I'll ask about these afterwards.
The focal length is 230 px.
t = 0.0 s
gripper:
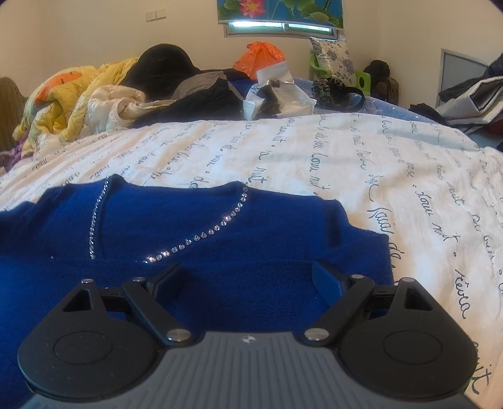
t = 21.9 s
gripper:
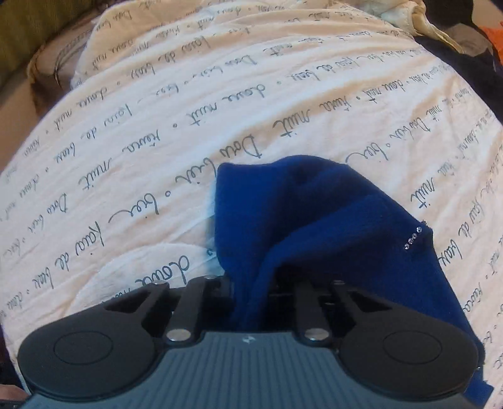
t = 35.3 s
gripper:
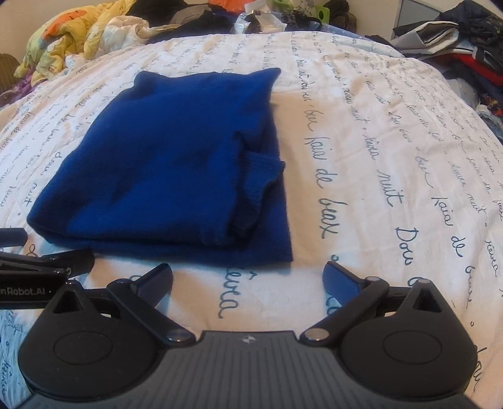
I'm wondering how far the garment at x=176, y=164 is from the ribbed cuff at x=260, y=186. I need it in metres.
approx. 0.07 m

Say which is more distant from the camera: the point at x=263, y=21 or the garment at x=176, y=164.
the point at x=263, y=21

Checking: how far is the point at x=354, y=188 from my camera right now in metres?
approx. 0.20 m

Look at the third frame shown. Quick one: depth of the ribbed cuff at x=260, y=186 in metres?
approx. 0.16 m

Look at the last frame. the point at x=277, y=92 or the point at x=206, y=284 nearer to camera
the point at x=206, y=284

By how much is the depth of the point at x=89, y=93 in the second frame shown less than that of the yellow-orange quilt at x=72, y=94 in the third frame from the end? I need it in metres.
0.34 m

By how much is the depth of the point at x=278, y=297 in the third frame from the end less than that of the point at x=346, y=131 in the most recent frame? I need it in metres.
0.11 m

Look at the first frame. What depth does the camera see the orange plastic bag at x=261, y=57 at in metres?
approx. 1.17 m

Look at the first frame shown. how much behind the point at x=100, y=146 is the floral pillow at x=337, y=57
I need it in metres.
approx. 1.32 m

